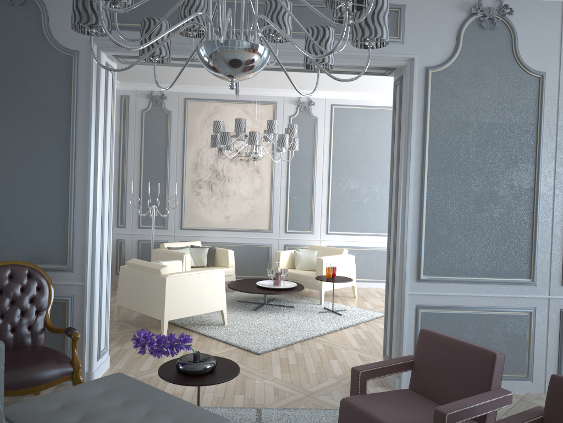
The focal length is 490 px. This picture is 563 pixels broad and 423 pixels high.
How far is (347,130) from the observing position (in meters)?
6.91

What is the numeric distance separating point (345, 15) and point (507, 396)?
1.79m

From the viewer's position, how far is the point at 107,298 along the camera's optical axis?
11.3 feet

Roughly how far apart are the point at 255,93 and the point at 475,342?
4.62m

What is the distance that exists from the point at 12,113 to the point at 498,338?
3560 mm

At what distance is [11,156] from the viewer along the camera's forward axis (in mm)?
3173

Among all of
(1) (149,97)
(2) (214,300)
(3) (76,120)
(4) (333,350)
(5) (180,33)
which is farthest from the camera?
(1) (149,97)

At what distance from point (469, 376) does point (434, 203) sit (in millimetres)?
1317

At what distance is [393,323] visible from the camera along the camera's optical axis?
3.35m

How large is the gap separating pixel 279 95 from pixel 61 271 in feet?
14.3

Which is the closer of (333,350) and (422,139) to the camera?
(422,139)

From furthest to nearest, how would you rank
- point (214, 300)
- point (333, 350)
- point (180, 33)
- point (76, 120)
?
point (214, 300) → point (333, 350) → point (76, 120) → point (180, 33)

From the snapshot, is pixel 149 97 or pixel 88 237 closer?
pixel 88 237

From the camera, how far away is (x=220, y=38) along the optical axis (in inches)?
45.8

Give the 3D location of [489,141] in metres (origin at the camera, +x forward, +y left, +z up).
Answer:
(3.29, -1.40, 0.42)

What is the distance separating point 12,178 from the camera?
3178 mm

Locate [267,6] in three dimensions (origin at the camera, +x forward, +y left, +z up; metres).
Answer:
(1.91, 0.06, 0.77)

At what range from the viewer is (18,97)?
125 inches

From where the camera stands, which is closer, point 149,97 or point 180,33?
point 180,33

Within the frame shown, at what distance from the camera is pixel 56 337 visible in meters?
3.21

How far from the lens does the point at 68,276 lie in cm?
320

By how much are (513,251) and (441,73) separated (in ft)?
4.26

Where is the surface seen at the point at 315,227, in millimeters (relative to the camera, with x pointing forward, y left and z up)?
(6916, -480, -351)
